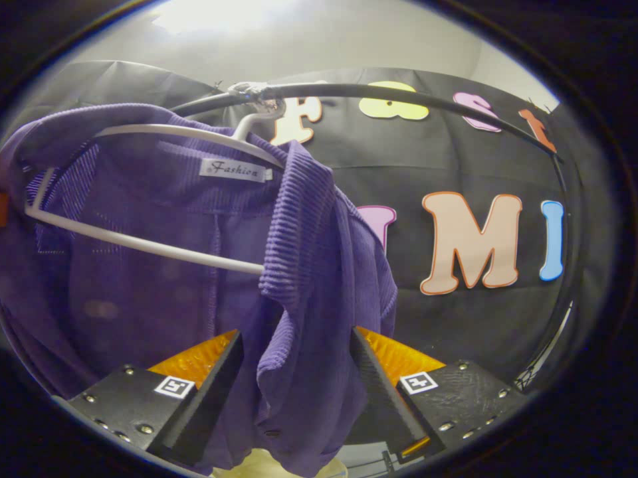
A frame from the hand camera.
| point (214, 376) range from camera | 6.7 centimeters |
| closest between point (452, 244) and point (387, 373) | point (387, 373) |
| viewer distance to point (460, 292) | 48.2 centimeters |
| 3D dist point (340, 159) to point (468, 303) | 62.5 centimeters |
| measured depth of point (468, 303) | 47.1 centimeters |
| measured distance point (401, 297) to point (214, 376) | 55.8 centimeters |
